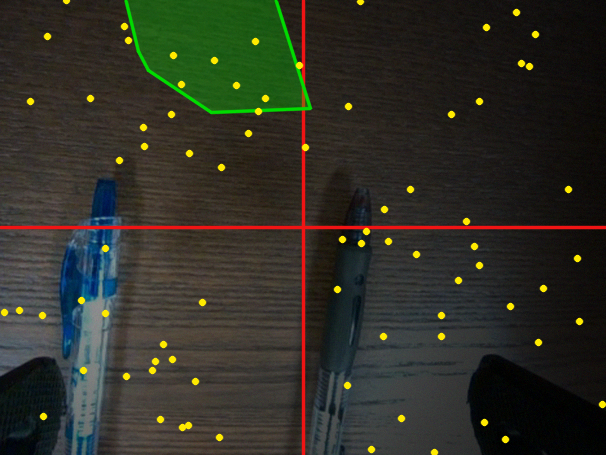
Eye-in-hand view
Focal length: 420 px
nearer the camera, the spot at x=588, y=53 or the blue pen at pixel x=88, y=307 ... blue pen at pixel x=88, y=307
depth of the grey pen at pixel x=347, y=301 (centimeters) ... 12.7
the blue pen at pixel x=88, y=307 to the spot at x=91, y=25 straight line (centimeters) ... 7.8
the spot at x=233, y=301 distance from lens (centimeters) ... 13.2
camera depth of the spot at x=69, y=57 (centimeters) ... 11.2
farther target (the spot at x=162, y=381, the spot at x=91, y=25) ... spot at x=162, y=381
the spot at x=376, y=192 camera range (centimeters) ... 13.4
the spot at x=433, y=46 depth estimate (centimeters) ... 12.9
